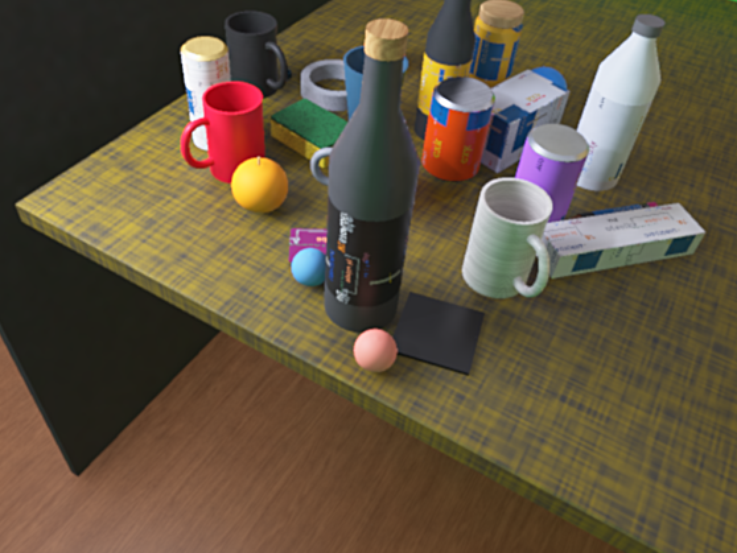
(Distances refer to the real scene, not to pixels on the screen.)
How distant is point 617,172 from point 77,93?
0.770 metres

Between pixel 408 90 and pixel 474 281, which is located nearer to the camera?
pixel 474 281

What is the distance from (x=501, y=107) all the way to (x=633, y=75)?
0.157 metres

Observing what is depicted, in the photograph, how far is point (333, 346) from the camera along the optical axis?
0.651 metres

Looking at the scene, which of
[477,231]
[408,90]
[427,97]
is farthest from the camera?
[408,90]

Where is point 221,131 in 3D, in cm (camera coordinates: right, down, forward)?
(-16.8, -16.6, 75.5)

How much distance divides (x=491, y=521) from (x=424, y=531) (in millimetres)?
145

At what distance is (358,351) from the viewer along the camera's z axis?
2.016 ft

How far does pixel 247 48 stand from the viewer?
0.882 m

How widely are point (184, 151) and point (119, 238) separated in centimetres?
12.3

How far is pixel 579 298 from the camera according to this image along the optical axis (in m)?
0.719

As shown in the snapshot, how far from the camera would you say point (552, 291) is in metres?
0.724

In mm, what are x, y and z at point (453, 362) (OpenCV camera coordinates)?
(82, 82, 643)

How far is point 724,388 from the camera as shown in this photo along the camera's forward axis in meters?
0.651

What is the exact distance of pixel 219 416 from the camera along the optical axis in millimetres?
1530

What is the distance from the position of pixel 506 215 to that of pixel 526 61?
0.467 meters

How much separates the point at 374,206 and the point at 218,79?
0.343 metres

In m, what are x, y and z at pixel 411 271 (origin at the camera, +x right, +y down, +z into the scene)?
(0.047, -0.006, 0.729)

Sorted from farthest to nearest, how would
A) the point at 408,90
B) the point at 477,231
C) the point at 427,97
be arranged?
1. the point at 408,90
2. the point at 427,97
3. the point at 477,231

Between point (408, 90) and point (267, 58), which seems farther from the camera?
point (408, 90)

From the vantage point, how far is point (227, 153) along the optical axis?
2.547 ft

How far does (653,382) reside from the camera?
650 millimetres

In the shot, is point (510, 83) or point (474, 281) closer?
point (474, 281)
